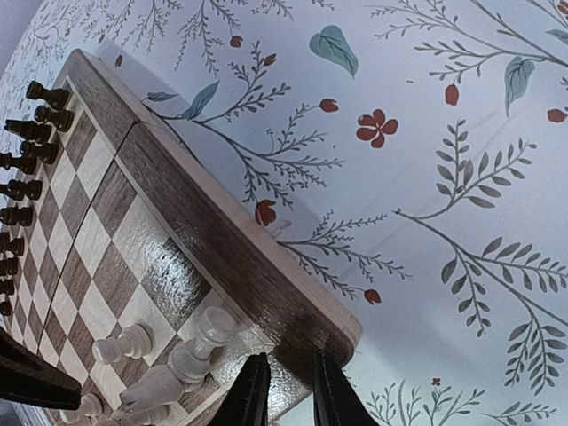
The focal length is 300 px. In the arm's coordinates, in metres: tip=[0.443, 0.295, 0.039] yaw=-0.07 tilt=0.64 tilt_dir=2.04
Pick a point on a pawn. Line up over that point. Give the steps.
Pawn: pixel (133, 343)
Spot straight below the gripper: (294, 359)
Error right in the image ~ -0.075 m
Error up in the image ~ -0.004 m
Image right, in the arm's axes = (cos(yaw), sin(yaw)) = (cos(-0.07), sin(-0.07)) = (0.998, -0.070)
Image up, in the arm's axes = (-sin(yaw), cos(yaw)) = (0.070, 0.998)
Move = error right * image right + error up * image up = -0.075 * (0.998, -0.070) + (-0.004) * (0.070, 0.998) = (-0.075, 0.001) m
Target = tip + move = (0.443, 0.295) + (-0.075, 0.001) = (0.368, 0.296) m
Length of the move = sqrt((-0.075)**2 + 0.001**2) = 0.075 m
Lined up before moving (within 0.02 m)? 0.075 >= 0.02, so no
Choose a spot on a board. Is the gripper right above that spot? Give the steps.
Board: pixel (137, 240)
Spot straight below the gripper: (294, 359)
Error right in the image ~ -0.076 m
Error up in the image ~ 0.044 m
Image right, in the arm's axes = (cos(yaw), sin(yaw)) = (cos(-0.07), sin(-0.07)) = (0.998, -0.070)
Image up, in the arm's axes = (-sin(yaw), cos(yaw)) = (0.070, 0.998)
Move = error right * image right + error up * image up = -0.076 * (0.998, -0.070) + 0.044 * (0.070, 0.998) = (-0.073, 0.049) m
Target = tip + move = (0.443, 0.295) + (-0.073, 0.049) = (0.370, 0.344) m
Length of the move = sqrt((-0.073)**2 + 0.049**2) = 0.088 m
Lined up (within 0.02 m)? 0.088 >= 0.02, so no
